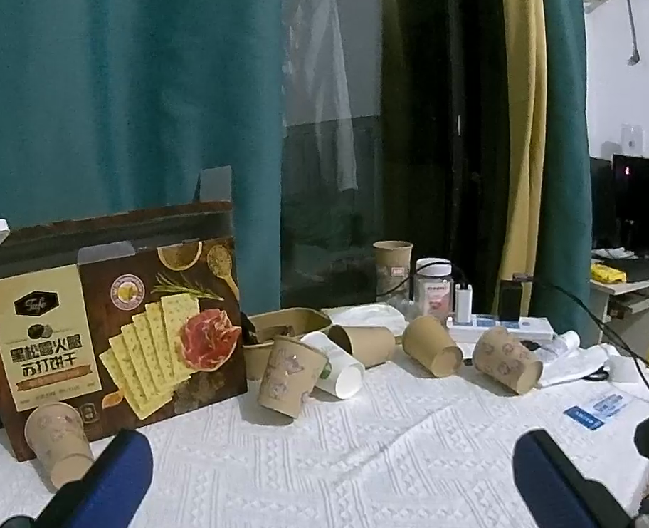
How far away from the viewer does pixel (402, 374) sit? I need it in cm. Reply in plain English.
From where the picture was taken, pixel (402, 374) is about 62.5 centimeters away.

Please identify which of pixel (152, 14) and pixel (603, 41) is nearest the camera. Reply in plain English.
In this photo, of pixel (152, 14) and pixel (603, 41), the one closer to the camera is pixel (152, 14).

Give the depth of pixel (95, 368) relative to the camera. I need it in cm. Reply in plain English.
The image puts pixel (95, 368) at a depth of 44.6 centimeters.

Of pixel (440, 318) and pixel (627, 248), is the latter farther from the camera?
Yes.

